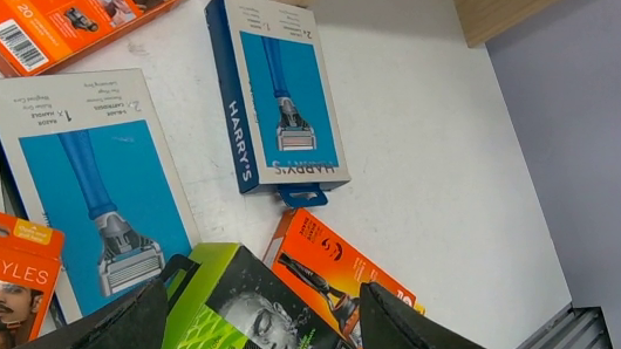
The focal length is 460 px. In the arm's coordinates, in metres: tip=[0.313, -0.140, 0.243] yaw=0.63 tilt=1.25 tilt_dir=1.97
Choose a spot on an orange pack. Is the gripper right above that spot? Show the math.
Orange pack: at (39, 8)
Spot straight below the gripper: (96, 333)
Offset right in the picture ~ -0.076 m
Offset up in the picture ~ 0.221 m
Picture right, in the arm's axes = (cos(yaw), sin(yaw)) = (cos(0.63), sin(0.63)) = (0.808, 0.589)
Picture up, in the arm's axes = (-sin(yaw), cos(yaw)) = (-0.589, 0.808)
Move = offset right * picture right + offset up * picture up = -0.076 * (0.808, 0.589) + 0.221 * (-0.589, 0.808) = (-0.192, 0.134) m
Target = tip + move = (0.313, -0.140) + (-0.192, 0.134) = (0.121, -0.006) m
Distance to move = sqrt((-0.192)**2 + 0.134**2) = 0.234 m
Lined up (within 0.02 m)? 0.234 >= 0.02, so no
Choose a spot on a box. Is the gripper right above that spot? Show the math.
Box: at (247, 348)
Spot straight below the gripper: (96, 333)
Offset right in the picture ~ 0.080 m
Offset up in the picture ~ -0.010 m
Picture right, in the arm's axes = (cos(yaw), sin(yaw)) = (cos(0.63), sin(0.63)) = (0.808, 0.589)
Picture up, in the arm's axes = (-sin(yaw), cos(yaw)) = (-0.589, 0.808)
Move = offset right * picture right + offset up * picture up = 0.080 * (0.808, 0.589) + (-0.010) * (-0.589, 0.808) = (0.071, 0.039) m
Target = tip + move = (0.313, -0.140) + (0.071, 0.039) = (0.384, -0.101) m
Distance to move = sqrt(0.071**2 + 0.039**2) = 0.081 m
Lined up (within 0.02 m)? 0.081 >= 0.02, so no
